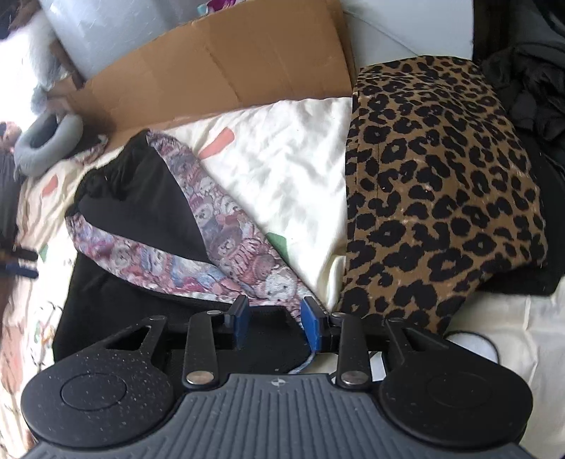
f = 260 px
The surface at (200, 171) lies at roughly 0.361 m from the camera.
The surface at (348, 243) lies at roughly 0.226 m from the camera.
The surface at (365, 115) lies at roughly 0.232 m from the camera.
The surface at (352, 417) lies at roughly 0.046 m from the camera.
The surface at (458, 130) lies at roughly 0.192 m from the camera.
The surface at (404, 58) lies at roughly 0.294 m from the camera.
